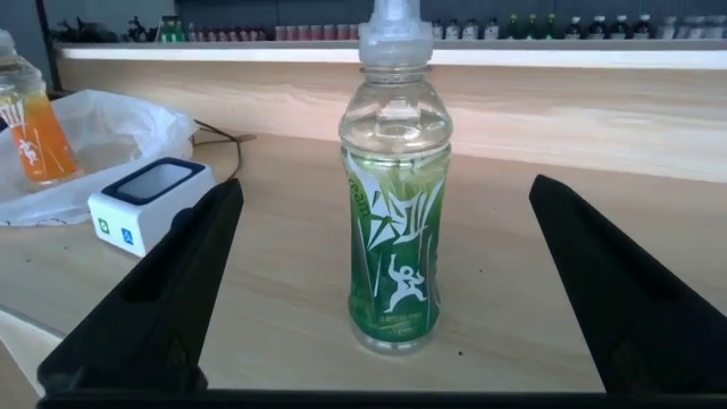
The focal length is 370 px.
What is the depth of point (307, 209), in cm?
48.2
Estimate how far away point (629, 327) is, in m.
0.079
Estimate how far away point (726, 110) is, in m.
0.446
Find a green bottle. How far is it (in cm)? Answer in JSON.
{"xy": [392, 261], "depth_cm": 23.7}
